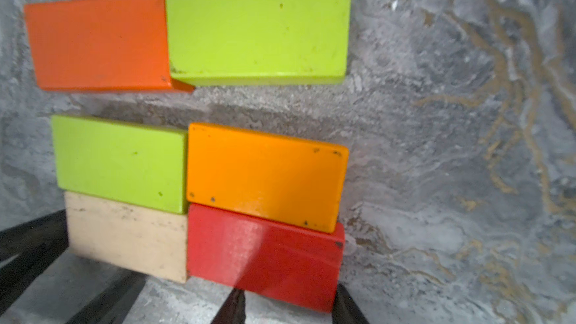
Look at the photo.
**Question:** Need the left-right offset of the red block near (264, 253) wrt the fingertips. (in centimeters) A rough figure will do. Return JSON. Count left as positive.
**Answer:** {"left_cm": 1}

